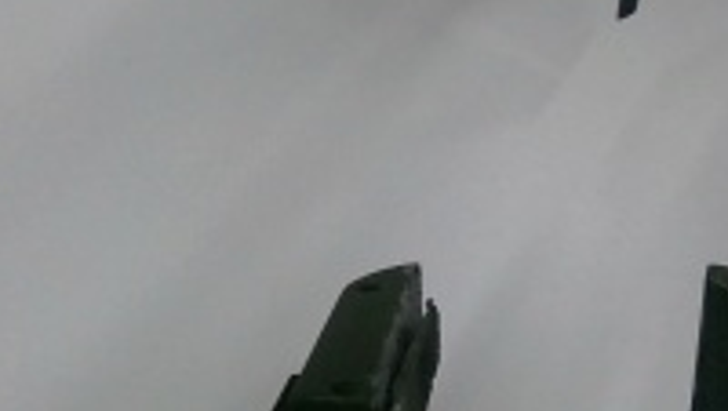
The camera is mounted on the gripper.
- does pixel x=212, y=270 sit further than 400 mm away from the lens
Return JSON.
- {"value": false}
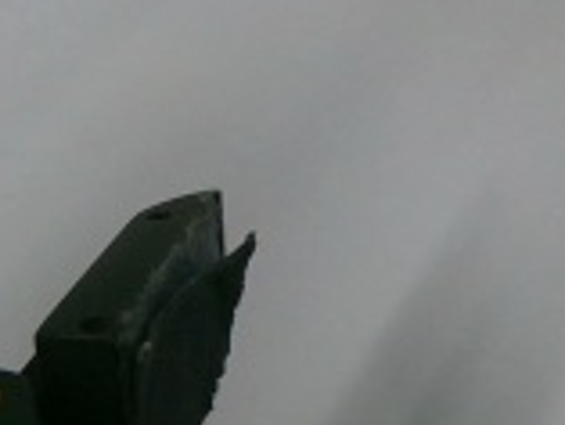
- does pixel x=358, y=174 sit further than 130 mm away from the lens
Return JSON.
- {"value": true}
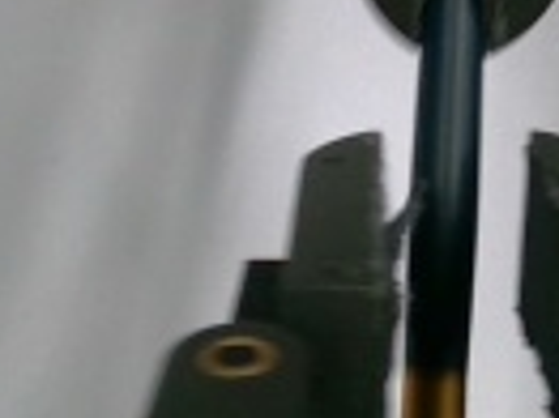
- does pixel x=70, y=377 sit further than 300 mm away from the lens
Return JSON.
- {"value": false}
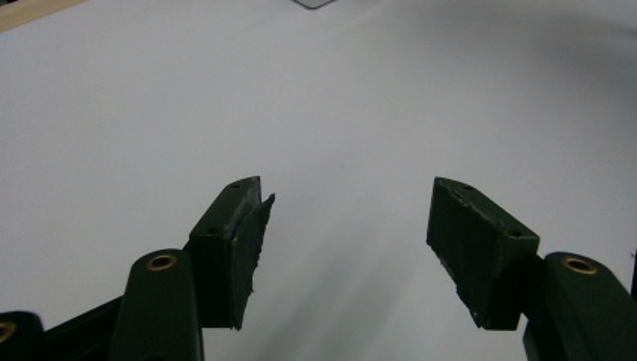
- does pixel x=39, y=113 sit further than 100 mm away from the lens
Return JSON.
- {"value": true}
